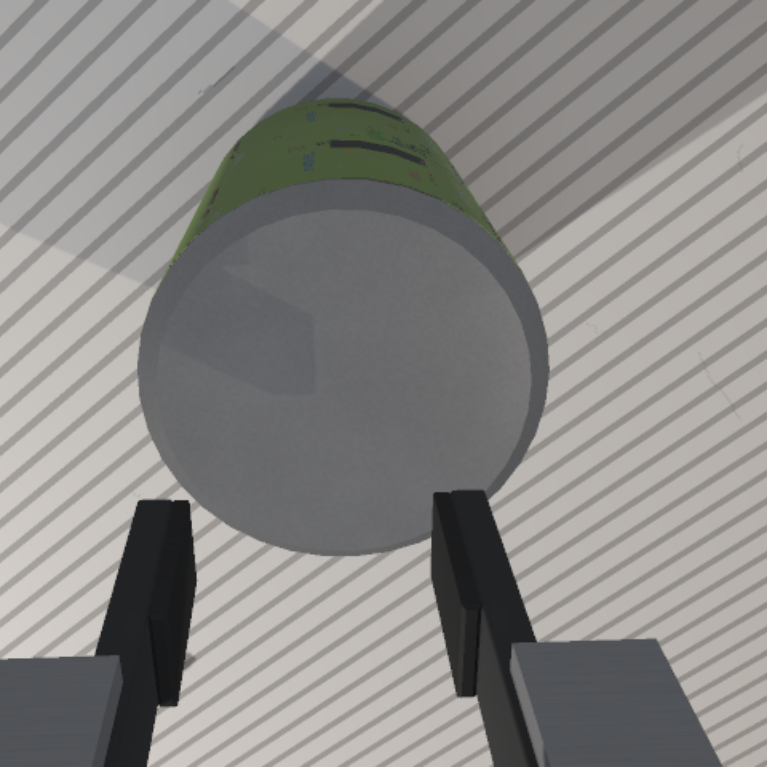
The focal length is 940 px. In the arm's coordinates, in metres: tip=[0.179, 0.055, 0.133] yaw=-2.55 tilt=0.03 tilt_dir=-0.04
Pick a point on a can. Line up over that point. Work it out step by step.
Can: pixel (341, 337)
Where the gripper would land: (314, 426)
Gap right in the picture ≈ 0.005 m
Gap up in the picture ≈ 0.017 m
Picture right, in the arm's axes = (cos(yaw), sin(yaw)) = (cos(-2.55), sin(-2.55)) = (-0.830, -0.558)
Picture up, in the arm's axes = (-sin(yaw), cos(yaw)) = (0.558, -0.830)
Move = gap right × picture right + gap up × picture up = 0.005 × (-0.830, -0.558) + 0.017 × (0.558, -0.830) = (0.005, -0.017) m
New position = tip + move = (0.179, 0.055) + (0.005, -0.017) = (0.184, 0.038) m
Length of the move = √(0.005² + (-0.017)²) = 0.018 m
Lined up already (within 0.02 m)? 0.018 < 0.02, so yes
